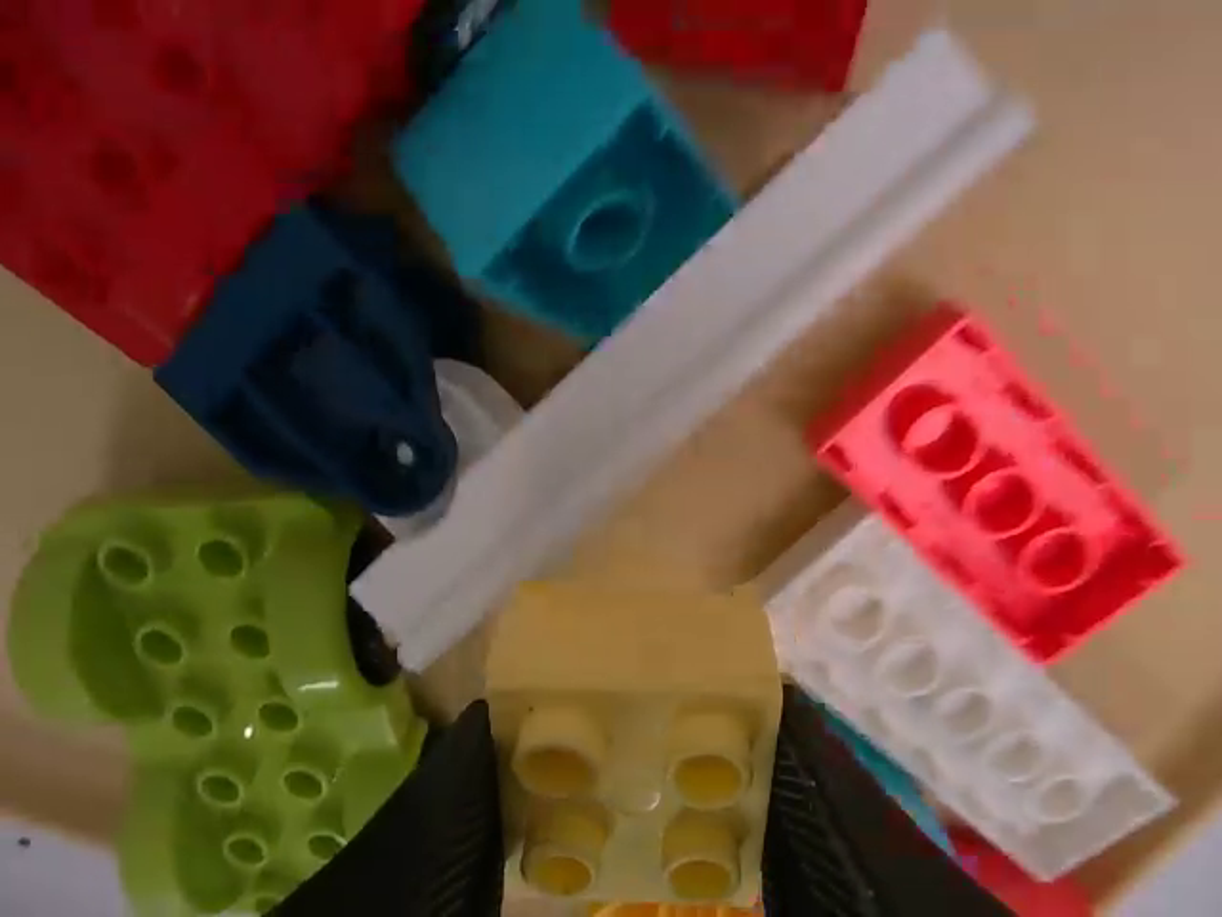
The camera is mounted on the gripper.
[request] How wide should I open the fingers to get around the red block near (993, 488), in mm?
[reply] 31mm wide.
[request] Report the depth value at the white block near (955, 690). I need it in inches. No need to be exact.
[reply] It's about 5in away.
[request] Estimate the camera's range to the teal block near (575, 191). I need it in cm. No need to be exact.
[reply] 9cm or so.
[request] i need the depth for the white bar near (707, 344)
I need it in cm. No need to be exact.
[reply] Close to 9cm.
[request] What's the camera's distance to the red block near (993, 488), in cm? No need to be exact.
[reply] Depth: 13cm.
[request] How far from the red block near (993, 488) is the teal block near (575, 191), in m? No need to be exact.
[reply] Estimated: 0.08m.
